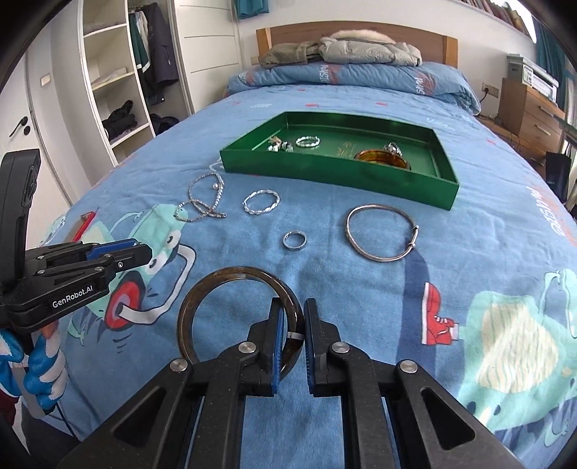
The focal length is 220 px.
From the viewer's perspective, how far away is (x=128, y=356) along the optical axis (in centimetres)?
13.6

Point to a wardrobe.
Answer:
(119, 90)

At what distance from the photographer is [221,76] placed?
1305 millimetres

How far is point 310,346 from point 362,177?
19.5 centimetres

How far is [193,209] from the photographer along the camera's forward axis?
0.250 metres

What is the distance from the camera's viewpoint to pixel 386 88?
0.915m

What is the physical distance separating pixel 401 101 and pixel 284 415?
0.971 meters

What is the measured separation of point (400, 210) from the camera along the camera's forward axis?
203 millimetres

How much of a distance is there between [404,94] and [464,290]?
111.0cm

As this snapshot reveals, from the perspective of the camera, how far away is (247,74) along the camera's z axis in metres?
1.075

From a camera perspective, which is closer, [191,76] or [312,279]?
[312,279]

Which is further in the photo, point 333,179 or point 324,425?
point 333,179

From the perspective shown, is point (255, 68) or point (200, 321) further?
point (255, 68)

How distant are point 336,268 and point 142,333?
17.8 cm

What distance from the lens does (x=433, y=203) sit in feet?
0.671

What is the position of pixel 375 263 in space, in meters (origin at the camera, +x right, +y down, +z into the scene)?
(0.065, 0.013, 0.168)

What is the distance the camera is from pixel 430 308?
13.6 cm

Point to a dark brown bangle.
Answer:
[215,283]

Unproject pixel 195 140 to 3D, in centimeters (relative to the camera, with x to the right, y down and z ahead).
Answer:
(-23.3, -25.1, 44.9)
